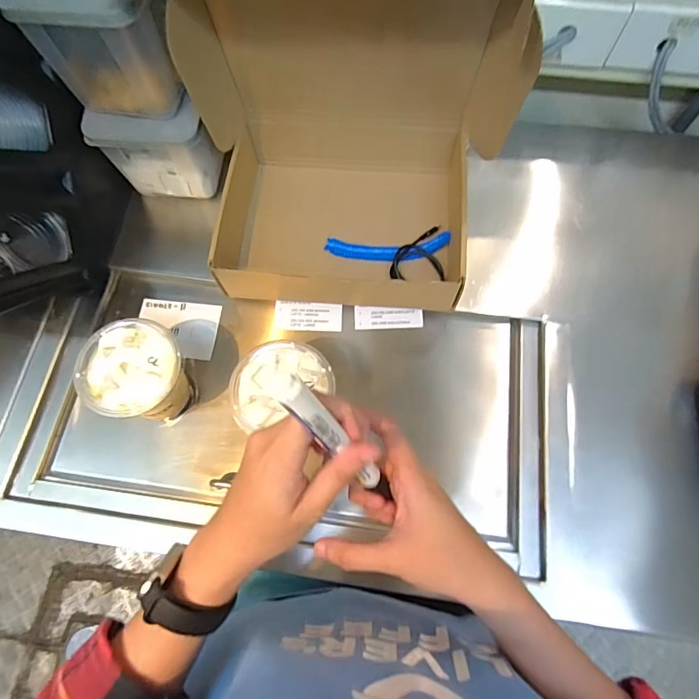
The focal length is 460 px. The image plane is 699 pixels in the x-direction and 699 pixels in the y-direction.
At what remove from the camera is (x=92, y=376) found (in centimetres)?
42.3

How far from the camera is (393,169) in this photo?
1.945 ft

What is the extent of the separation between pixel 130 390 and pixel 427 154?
43.6 cm

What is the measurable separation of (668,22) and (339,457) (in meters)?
0.602

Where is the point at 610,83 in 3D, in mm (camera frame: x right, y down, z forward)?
(330, -337, 578)

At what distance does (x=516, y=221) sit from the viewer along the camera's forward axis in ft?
2.626

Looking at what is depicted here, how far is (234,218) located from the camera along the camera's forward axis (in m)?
0.540

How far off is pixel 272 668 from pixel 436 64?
50.8cm

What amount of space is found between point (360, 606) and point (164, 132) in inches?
19.58

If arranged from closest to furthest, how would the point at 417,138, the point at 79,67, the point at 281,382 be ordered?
the point at 281,382, the point at 79,67, the point at 417,138

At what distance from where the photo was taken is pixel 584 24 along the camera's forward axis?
0.513 metres

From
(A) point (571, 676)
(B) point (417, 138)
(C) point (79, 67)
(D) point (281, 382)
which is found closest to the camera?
(A) point (571, 676)

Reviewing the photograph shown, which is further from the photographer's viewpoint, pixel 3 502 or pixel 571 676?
pixel 3 502

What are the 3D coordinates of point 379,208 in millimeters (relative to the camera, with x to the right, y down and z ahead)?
(41, -194, 625)

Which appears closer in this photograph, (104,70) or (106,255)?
(104,70)

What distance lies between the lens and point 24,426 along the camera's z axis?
50.0cm

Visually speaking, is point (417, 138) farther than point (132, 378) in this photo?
Yes

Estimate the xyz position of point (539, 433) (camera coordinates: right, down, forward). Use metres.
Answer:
(0.200, 0.088, 0.480)

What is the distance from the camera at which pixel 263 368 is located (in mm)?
420

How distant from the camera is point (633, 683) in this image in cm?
28.1

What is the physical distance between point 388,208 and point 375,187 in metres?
0.033

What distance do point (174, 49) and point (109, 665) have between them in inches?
17.36

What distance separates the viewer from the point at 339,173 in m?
0.601
